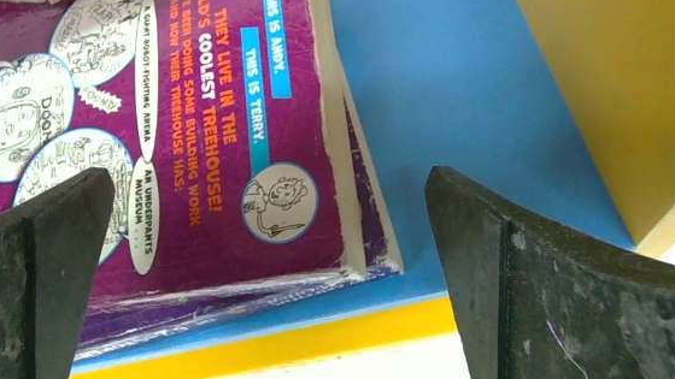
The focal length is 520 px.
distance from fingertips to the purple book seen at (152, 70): 6.0 cm
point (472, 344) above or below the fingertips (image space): below
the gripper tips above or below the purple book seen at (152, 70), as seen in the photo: below
